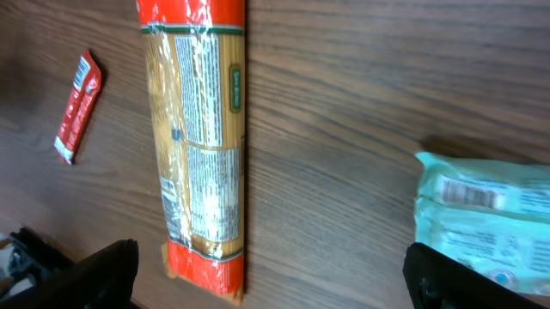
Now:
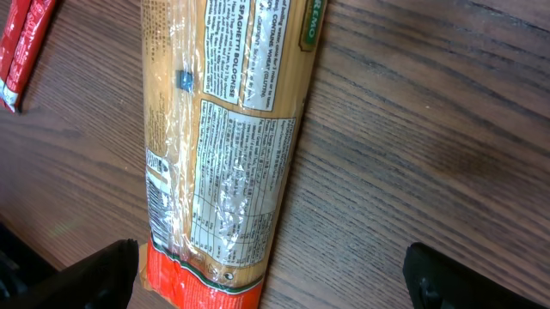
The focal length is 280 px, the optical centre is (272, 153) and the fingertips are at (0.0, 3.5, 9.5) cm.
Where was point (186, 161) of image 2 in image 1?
[183, 180]
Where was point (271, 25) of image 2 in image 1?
[213, 104]
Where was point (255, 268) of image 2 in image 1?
[234, 243]
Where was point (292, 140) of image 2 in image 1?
[240, 160]
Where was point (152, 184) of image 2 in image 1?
[165, 198]
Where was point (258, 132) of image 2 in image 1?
[217, 158]
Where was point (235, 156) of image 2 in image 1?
[207, 173]
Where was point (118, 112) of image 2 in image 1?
[140, 156]
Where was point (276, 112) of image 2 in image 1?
[225, 146]
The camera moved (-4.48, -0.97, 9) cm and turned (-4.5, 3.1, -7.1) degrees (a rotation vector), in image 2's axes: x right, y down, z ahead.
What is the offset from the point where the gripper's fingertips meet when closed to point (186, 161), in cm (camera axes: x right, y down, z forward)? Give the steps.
In image 1: (183, 180)
Lens distortion: small
Without the rotation = (183, 180) rotated by (4.5, -3.1, 7.1) degrees = (165, 146)
Disparity in x = 165 − 186 = -21 px
Pixels from centre = 165 − 272 = -107 px
Depth = (focal length × move right − pixels from centre × move ahead) / disparity = (280 × (-4.48) − (-107) × 9) / (-21) = (-1254.4 − (-963)) / (-21) = -291.4 / (-21) = 13.9 cm
Right of the camera = (x − centre x) × depth / focal length = (186 − 272) × 13.9 / 280 = -4.3 cm
Down from the camera = (y − centre y) × depth / focal length = (161 − 153) × 13.9 / 280 = 0.4 cm
From the fingertips = (right, down, depth) − fingertips = (-4.3, 0.4, 13.9) − (0.0, 3.5, 9.5) = (-4.3, -3.1, 4.4) cm
Would closing now pinch that exact spot? no
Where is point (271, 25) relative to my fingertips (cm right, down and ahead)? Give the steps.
In image 1: (213, 104)
Lens distortion: small
Without the rotation = (213, 104) rotated by (4.5, -3.1, 7.1) degrees = (204, 72)
Disparity in x = 204 − 271 = -67 px
Pixels from centre = 204 − 272 = -68 px
Depth = (focal length × move right − pixels from centre × move ahead) / disparity = (280 × (-4.48) − (-68) × 9) / (-67) = (-1254.4 − (-612)) / (-67) = -642.4 / (-67) = 9.6 cm
Right of the camera = (x − centre x) × depth / focal length = (271 − 272) × 9.6 / 280 = 0.0 cm
Down from the camera = (y − centre y) × depth / focal length = (25 − 153) × 9.6 / 280 = -4.4 cm
From the fingertips = (right, down, depth) − fingertips = (0.0, -4.4, 9.6) − (0.0, 3.5, 9.5) = (0.0, -7.9, 0.1) cm
Would closing now pinch that exact spot? no
